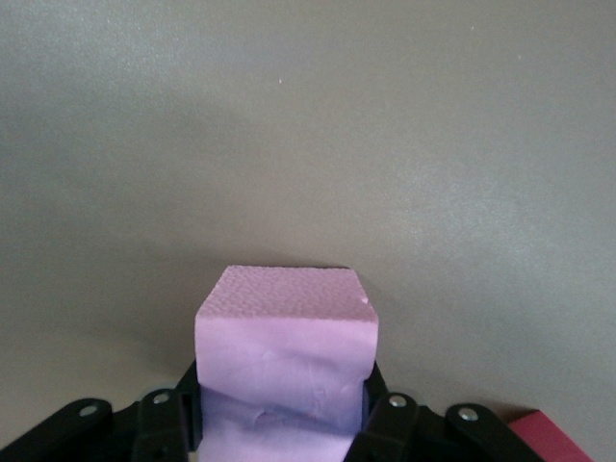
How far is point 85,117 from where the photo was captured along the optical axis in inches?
6.22

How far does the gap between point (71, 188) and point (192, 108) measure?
0.064 meters

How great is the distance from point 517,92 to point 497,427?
14.0 centimetres

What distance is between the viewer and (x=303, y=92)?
6.34 inches

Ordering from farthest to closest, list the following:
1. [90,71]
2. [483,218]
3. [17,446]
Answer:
1. [483,218]
2. [90,71]
3. [17,446]

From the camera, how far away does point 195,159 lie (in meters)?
0.164

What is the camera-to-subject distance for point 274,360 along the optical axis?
0.117 m

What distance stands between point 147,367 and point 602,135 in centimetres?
24.1

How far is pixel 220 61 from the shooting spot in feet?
0.515

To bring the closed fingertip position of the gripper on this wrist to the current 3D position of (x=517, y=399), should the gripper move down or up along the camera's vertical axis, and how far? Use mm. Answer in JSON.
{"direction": "down", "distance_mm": 25}

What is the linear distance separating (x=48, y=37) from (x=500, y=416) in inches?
10.93

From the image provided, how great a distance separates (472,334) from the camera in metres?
0.187

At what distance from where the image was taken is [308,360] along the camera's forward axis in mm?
118

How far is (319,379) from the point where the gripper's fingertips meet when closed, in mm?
50

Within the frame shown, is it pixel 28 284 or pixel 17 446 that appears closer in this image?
pixel 17 446

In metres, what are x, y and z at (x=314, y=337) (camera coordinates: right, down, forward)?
(0.001, 0.032, 0.117)

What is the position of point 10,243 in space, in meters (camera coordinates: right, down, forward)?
(-0.135, 0.004, 0.166)

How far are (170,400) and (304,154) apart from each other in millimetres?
109

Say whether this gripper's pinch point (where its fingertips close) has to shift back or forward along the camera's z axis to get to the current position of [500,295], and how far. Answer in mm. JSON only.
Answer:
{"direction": "forward", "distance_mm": 19}

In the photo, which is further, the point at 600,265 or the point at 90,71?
the point at 600,265

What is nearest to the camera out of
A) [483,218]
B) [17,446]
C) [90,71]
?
[17,446]

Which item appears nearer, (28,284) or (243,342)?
(243,342)

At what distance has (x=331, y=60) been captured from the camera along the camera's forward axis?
159mm

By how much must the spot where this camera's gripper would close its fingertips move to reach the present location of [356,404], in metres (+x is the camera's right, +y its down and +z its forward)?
(0.025, -0.006, -0.042)

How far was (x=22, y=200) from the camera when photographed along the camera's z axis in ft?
0.534

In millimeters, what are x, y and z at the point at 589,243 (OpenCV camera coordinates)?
(137, 4, 181)

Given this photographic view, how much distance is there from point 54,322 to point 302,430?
0.131 m
